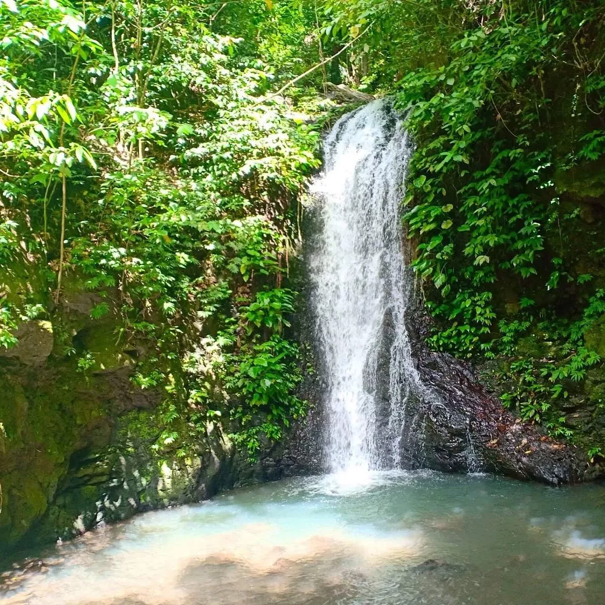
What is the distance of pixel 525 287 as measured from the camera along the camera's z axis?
6500mm

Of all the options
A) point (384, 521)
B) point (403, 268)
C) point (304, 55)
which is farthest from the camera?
point (304, 55)

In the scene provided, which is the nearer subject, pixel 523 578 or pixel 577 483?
pixel 523 578

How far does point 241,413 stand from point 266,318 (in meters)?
1.29

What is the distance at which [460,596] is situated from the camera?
3.34 metres

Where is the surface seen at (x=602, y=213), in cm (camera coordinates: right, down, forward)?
(362, -107, 604)

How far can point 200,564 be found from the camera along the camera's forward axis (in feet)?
13.2

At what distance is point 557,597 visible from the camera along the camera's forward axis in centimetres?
323

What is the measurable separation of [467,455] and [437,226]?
3.01m

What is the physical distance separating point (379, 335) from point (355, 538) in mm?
3193

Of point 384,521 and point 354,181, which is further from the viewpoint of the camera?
point 354,181

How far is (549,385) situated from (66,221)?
5.76 metres

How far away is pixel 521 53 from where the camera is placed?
565 cm

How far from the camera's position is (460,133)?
6.03 meters

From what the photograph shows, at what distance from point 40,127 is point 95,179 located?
2096 mm

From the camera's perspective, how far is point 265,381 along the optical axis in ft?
20.4

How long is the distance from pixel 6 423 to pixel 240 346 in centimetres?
295

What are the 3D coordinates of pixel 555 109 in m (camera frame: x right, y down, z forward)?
(3.17, -2.41, 6.27)

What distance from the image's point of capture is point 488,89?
19.8 ft

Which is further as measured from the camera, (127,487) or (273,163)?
(273,163)

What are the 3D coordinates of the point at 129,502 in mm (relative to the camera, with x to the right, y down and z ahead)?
(-1742, 2016, 5055)

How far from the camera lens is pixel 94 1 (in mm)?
6715

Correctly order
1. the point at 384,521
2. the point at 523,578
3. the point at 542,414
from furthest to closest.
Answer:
the point at 542,414 > the point at 384,521 > the point at 523,578
